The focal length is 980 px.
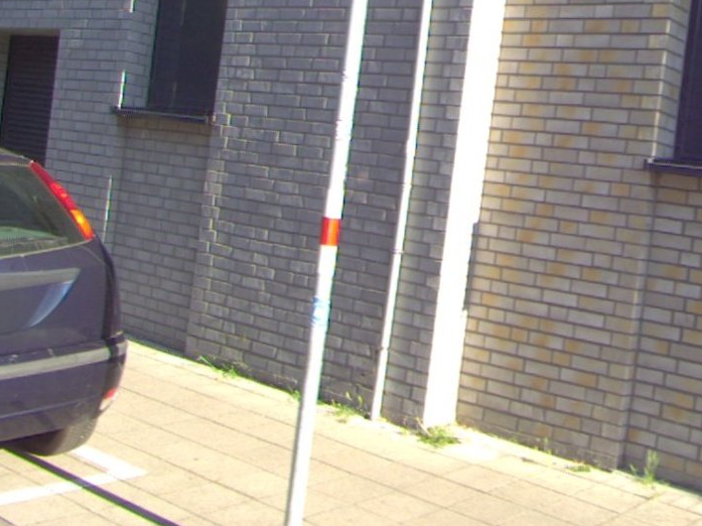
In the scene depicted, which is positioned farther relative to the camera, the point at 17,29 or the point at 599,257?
the point at 17,29

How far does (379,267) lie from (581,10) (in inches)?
76.3

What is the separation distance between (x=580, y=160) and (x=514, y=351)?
45.6 inches

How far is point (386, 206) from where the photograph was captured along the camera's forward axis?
6.11 metres

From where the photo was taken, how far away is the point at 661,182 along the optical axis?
5.17 metres

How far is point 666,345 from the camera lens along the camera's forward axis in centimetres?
514

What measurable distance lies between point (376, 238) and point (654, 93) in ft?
6.38

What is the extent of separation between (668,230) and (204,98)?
12.9 ft

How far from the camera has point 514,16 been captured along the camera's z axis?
19.1ft

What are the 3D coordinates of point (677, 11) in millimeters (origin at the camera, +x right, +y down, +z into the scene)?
(1773, -1328, 5088)

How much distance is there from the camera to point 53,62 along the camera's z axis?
9.69 m

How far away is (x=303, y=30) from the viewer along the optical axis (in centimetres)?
665

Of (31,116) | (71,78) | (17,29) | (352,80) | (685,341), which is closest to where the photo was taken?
(685,341)

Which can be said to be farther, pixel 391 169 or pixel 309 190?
pixel 309 190

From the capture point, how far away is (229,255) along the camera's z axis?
7.10 metres

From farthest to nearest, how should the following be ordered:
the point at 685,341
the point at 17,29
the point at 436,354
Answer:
the point at 17,29 → the point at 436,354 → the point at 685,341

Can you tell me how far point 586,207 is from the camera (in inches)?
213

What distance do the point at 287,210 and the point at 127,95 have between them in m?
2.11

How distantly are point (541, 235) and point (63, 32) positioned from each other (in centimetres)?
488

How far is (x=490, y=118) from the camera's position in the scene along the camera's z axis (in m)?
5.91

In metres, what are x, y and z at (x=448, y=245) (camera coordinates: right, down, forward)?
(0.58, -0.10, 5.78)

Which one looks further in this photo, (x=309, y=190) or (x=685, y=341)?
(x=309, y=190)

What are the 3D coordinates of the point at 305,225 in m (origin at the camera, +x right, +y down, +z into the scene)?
(-0.28, -0.24, 6.61)
